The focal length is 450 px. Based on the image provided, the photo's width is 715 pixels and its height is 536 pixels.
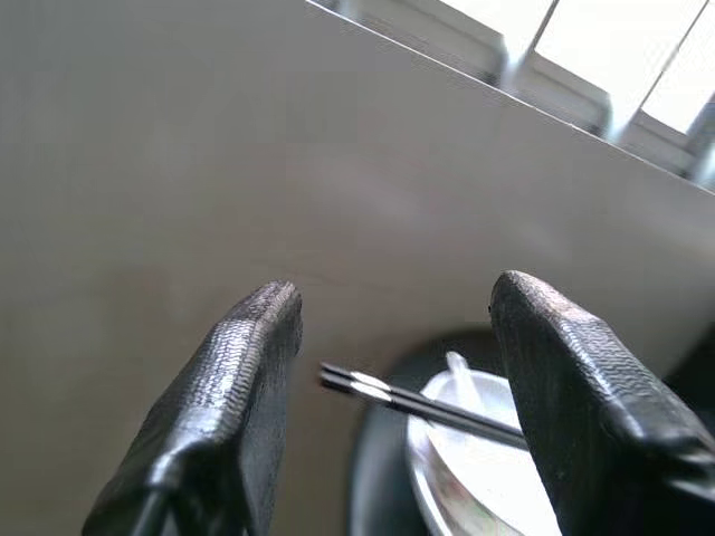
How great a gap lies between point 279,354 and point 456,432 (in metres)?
0.24

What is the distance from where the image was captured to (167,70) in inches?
13.92

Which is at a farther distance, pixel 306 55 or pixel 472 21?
pixel 472 21

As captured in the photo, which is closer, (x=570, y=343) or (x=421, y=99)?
(x=570, y=343)

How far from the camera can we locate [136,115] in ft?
1.20

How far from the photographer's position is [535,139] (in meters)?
0.46

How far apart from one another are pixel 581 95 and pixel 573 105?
0.01 meters

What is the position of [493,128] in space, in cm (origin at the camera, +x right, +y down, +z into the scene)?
(13.4, -13.0, 44.6)

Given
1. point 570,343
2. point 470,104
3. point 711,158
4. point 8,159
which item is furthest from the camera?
point 711,158

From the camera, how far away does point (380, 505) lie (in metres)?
0.28

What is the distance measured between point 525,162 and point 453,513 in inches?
13.83

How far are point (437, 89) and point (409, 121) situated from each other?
1.46 inches

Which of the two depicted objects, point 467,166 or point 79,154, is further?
point 467,166

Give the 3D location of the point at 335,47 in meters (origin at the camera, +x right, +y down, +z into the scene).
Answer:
(-0.019, -0.178, 0.376)

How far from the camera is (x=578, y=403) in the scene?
0.211ft

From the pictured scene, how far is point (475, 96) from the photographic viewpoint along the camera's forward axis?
42.6 cm

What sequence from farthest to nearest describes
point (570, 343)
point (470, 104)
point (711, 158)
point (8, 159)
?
point (711, 158) > point (470, 104) > point (8, 159) > point (570, 343)

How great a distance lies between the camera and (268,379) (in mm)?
71

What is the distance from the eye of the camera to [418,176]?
45.3 cm

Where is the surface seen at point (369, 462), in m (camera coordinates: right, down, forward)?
(0.008, 0.138, 0.306)

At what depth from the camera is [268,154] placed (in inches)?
16.04

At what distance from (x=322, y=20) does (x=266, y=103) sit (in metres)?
0.08
